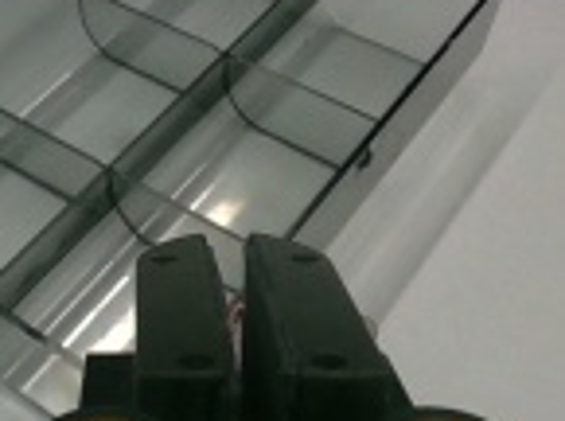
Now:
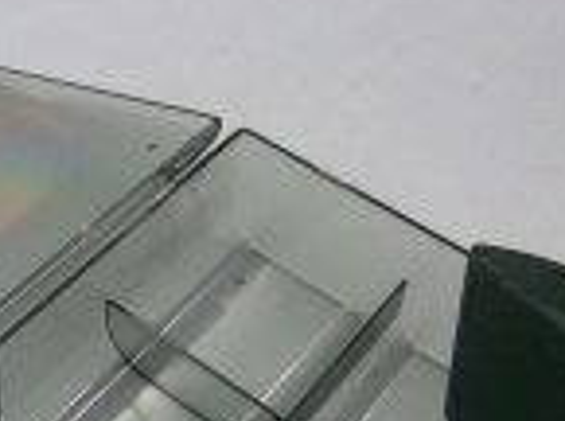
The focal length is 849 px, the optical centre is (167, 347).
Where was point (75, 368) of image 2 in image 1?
[59, 52]
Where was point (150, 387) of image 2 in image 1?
[122, 70]
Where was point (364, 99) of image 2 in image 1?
out of view
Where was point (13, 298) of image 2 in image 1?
out of view
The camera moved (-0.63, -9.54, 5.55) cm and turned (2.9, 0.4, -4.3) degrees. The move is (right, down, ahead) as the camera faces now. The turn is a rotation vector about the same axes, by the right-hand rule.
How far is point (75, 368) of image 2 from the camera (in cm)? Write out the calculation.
In image 1: (59, 52)
Lens distortion: small
Without the rotation = (59, 52) rotated by (-2.9, -0.4, 4.3) degrees = (75, 92)
Disparity in y = 92 - 368 = -276 px
Pixels from centre = 92 - 347 = -255 px
Depth = (focal length · move down - pixels from centre · move ahead) / disparity = (849 · (-9.54) - (-255) · 5.55) / (-276) = (-8099.46 - (-1415.25)) / (-276) = -6684.21 / (-276) = 24.2 cm
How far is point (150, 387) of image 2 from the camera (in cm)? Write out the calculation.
In image 1: (122, 70)
Lens distortion: small
Without the rotation = (122, 70) rotated by (-2.9, -0.4, 4.3) degrees = (136, 114)
Disparity in y = 114 - 387 = -273 px
Pixels from centre = 114 - 347 = -233 px
Depth = (focal length · move down - pixels from centre · move ahead) / disparity = (849 · (-9.54) - (-233) · 5.55) / (-273) = (-8099.46 - (-1293.15)) / (-273) = -6806.31 / (-273) = 24.9 cm
